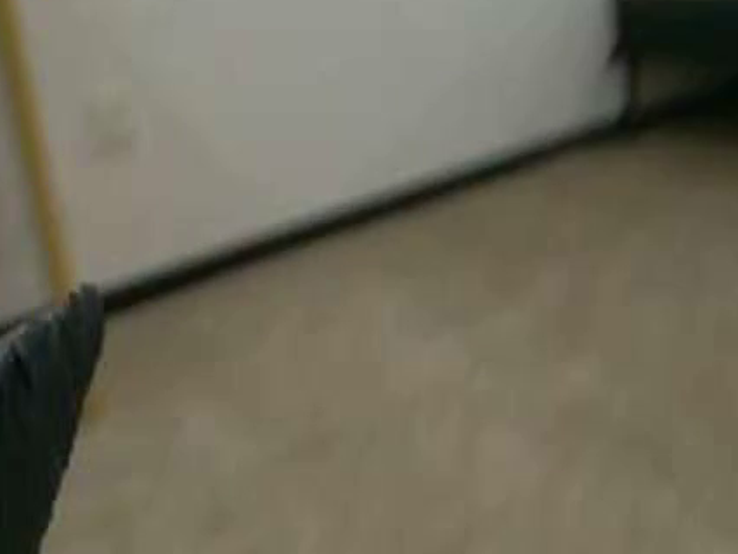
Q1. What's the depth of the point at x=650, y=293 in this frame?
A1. Seen from the camera, the point at x=650, y=293 lies at a depth of 153.7 cm.

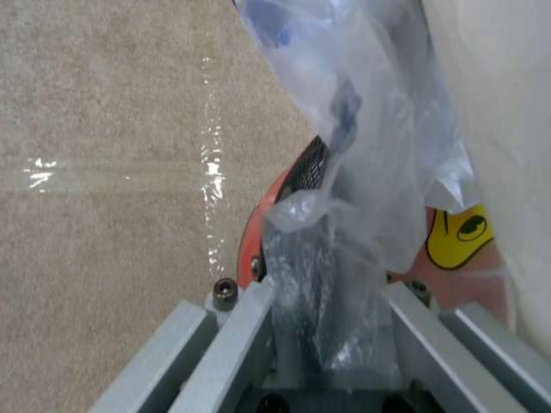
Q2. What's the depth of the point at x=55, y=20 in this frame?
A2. Seen from the camera, the point at x=55, y=20 lies at a depth of 47.3 cm.

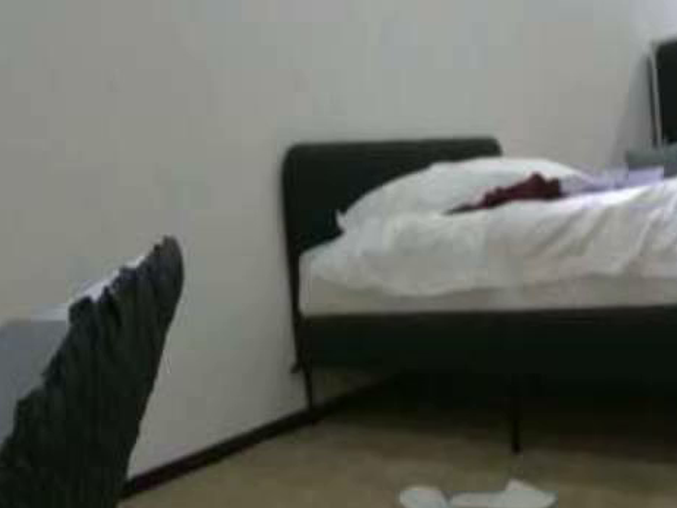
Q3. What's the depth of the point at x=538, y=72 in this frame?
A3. Seen from the camera, the point at x=538, y=72 lies at a depth of 396.4 cm.

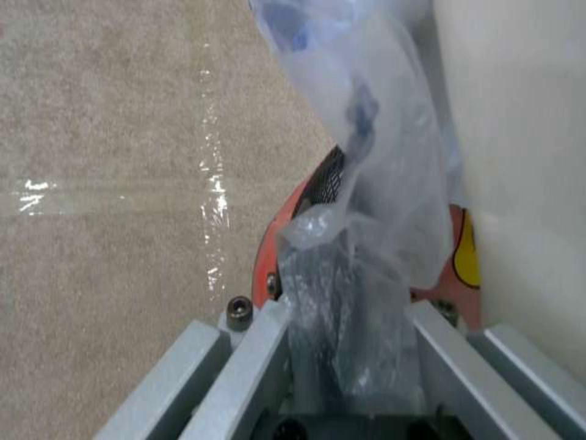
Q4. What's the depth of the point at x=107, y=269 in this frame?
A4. Seen from the camera, the point at x=107, y=269 lies at a depth of 40.4 cm.

